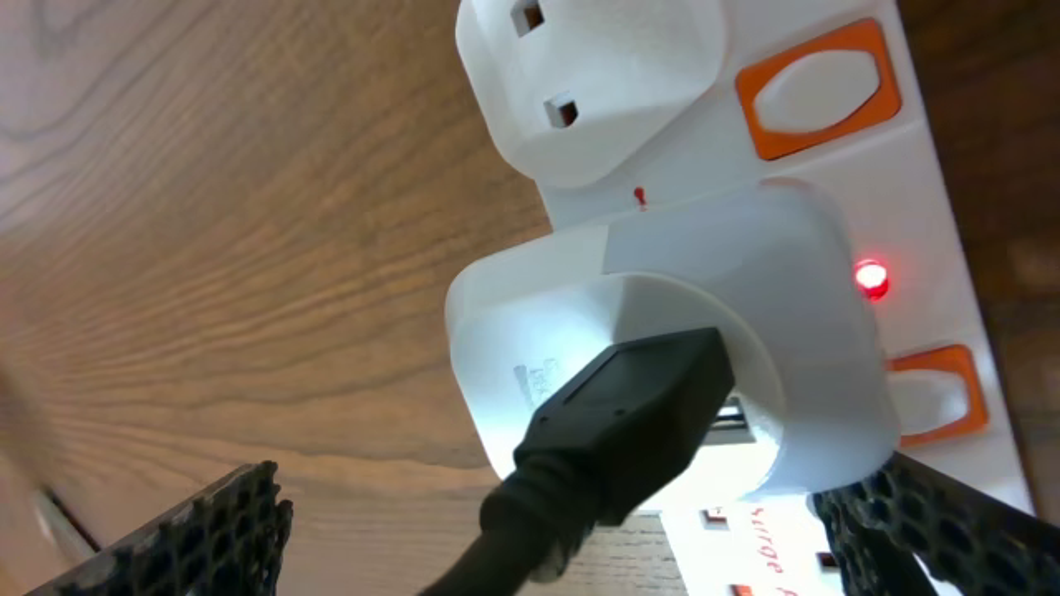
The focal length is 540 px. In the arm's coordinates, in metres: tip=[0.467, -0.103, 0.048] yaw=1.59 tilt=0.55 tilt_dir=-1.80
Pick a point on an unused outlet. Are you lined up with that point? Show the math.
Unused outlet: at (560, 106)
Going straight down, the gripper lands at: (635, 373)
Gap right in the picture ~ -0.007 m
Gap up in the picture ~ 0.065 m
Picture right, in the arm's axes = (cos(yaw), sin(yaw)) = (cos(1.59), sin(1.59)) = (-0.019, 1.000)
Picture up, in the arm's axes = (-sin(yaw), cos(yaw)) = (-1.000, -0.019)
Move = gap right * picture right + gap up * picture up = -0.007 * (-0.019, 1.000) + 0.065 * (-1.000, -0.019) = (-0.065, -0.008) m
Goal = tip + move = (0.467, -0.103) + (-0.065, -0.008) = (0.402, -0.111) m
Distance to move = sqrt((-0.065)**2 + (-0.008)**2) = 0.065 m
Lined up (within 0.02 m)? 0.065 >= 0.02, so no
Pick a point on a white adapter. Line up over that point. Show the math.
White adapter: at (731, 264)
Going straight down, the gripper lands at: (635, 373)
Gap right in the picture ~ 0.030 m
Gap up in the picture ~ 0.045 m
Picture right, in the arm's axes = (cos(yaw), sin(yaw)) = (cos(1.59), sin(1.59)) = (-0.019, 1.000)
Picture up, in the arm's axes = (-sin(yaw), cos(yaw)) = (-1.000, -0.019)
Move = gap right * picture right + gap up * picture up = 0.030 * (-0.019, 1.000) + 0.045 * (-1.000, -0.019) = (-0.046, 0.029) m
Goal = tip + move = (0.467, -0.103) + (-0.046, 0.029) = (0.421, -0.074) m
Distance to move = sqrt((-0.046)**2 + 0.029**2) = 0.054 m
Lined up before moving (within 0.02 m)? 0.054 >= 0.02, so no
